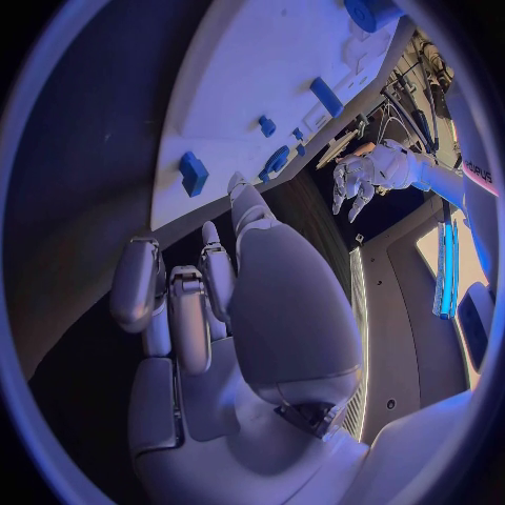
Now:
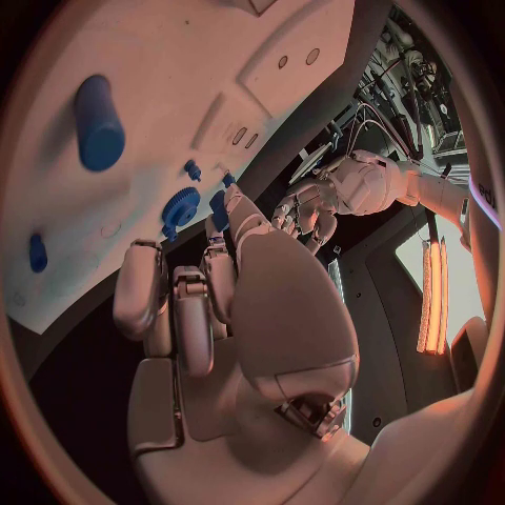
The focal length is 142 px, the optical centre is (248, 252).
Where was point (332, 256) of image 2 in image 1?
[355, 244]
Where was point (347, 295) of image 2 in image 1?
[368, 282]
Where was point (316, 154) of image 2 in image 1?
[342, 140]
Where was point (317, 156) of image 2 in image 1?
[343, 142]
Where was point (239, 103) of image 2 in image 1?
[322, 106]
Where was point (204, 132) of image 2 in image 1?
[307, 118]
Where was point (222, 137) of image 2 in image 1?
[310, 122]
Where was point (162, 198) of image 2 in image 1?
[273, 149]
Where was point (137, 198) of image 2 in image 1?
[269, 143]
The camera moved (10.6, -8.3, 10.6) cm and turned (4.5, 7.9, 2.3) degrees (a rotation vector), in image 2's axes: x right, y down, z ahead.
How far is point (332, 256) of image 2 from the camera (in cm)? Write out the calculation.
In image 1: (355, 244)
Lens distortion: too large to triangulate
Depth by eye: about 287.9 cm
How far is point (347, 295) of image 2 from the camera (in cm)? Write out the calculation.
In image 1: (368, 282)
Lens distortion: too large to triangulate
Depth by eye: about 188.5 cm
